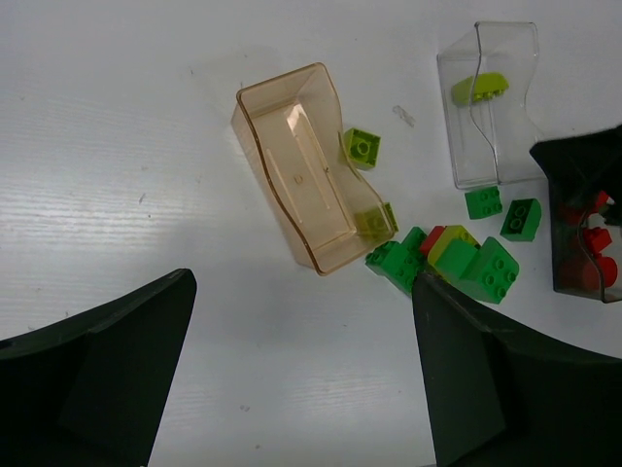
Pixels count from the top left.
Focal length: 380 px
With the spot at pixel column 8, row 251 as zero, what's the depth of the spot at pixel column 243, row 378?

61 mm.

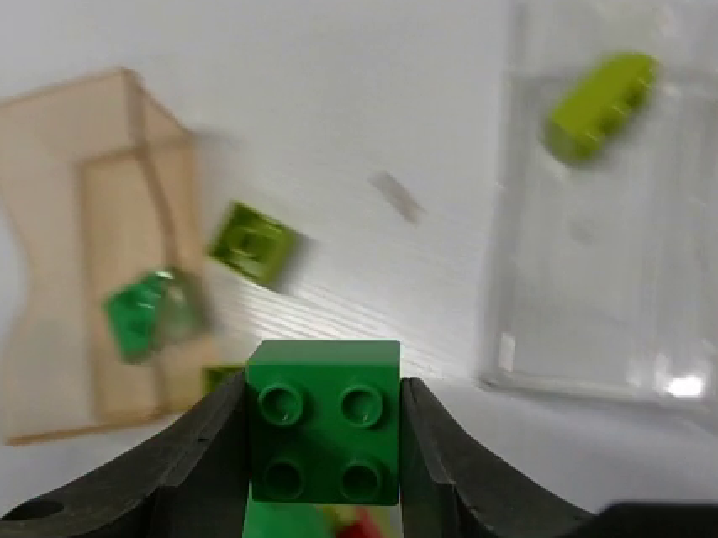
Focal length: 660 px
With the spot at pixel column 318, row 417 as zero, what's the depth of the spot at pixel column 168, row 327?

183 mm.

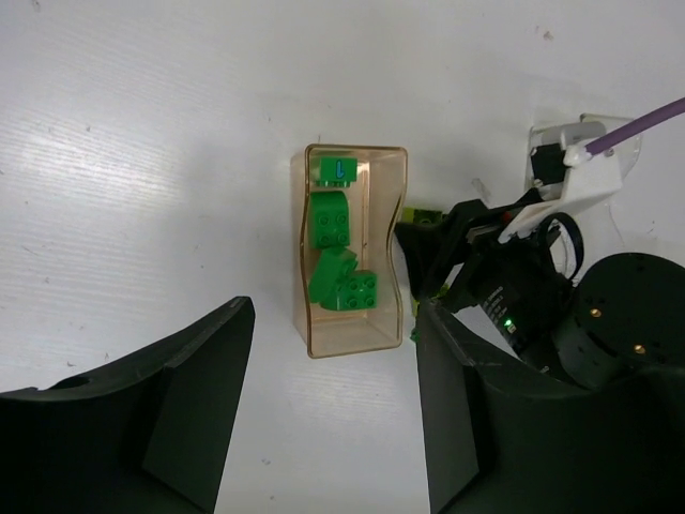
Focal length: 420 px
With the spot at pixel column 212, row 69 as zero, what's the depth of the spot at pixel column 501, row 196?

108 mm.

